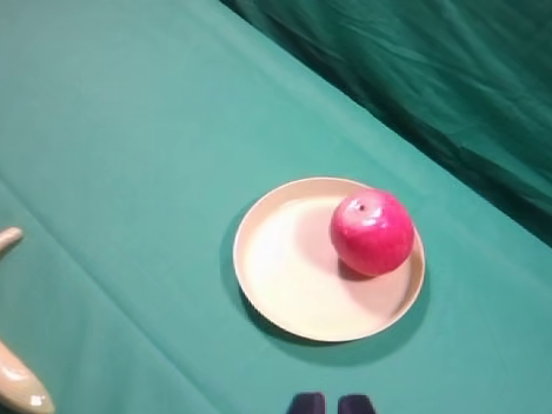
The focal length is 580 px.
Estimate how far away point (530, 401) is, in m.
0.528
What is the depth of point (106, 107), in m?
0.665
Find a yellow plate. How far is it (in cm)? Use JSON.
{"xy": [293, 276], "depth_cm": 57.0}
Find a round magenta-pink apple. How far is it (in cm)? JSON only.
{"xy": [371, 224], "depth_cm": 52.4}
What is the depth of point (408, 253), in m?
0.551
